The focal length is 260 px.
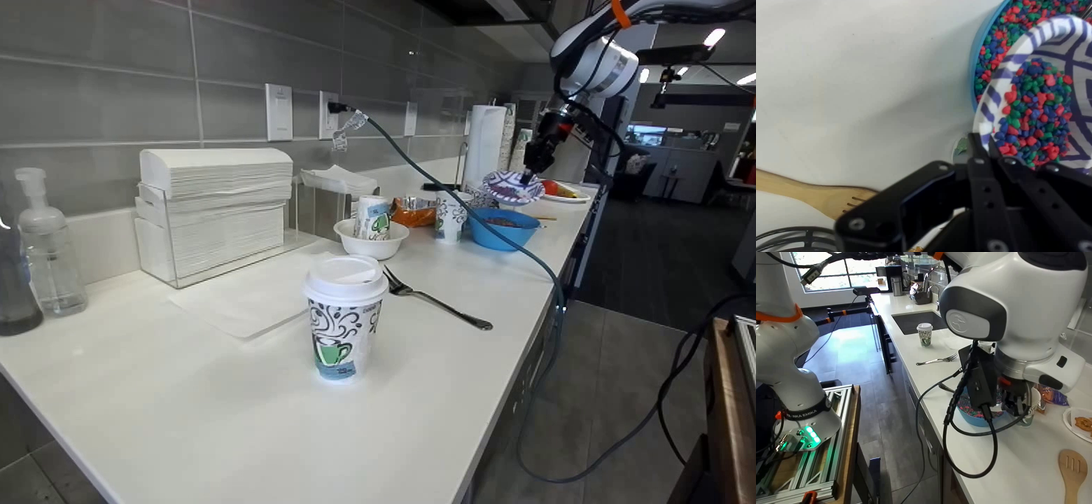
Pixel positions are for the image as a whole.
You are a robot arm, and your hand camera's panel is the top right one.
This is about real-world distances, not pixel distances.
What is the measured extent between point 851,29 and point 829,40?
2.3 centimetres

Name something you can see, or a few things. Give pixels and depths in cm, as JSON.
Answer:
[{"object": "purple-patterned paper bowl", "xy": [1091, 84], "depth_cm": 19.5}]

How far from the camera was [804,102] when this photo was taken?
260 mm

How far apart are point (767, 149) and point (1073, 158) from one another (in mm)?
296

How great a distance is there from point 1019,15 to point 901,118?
0.161 m

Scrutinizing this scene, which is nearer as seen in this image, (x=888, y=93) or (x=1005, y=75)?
(x=1005, y=75)

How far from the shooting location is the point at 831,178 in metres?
0.312

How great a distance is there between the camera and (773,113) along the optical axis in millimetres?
256

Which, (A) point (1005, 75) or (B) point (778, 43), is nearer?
(A) point (1005, 75)

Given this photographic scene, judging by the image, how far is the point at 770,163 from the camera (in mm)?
281

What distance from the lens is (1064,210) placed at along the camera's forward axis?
3.34 inches

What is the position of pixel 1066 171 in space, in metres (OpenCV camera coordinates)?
(0.065, 0.021, 0.116)

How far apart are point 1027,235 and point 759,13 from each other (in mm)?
249

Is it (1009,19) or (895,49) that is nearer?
(1009,19)

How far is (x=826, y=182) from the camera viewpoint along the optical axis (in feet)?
1.026

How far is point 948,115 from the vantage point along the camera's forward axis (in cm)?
31.5

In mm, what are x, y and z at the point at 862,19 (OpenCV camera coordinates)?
(-56, -98, 238)

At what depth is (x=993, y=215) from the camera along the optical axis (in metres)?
0.081
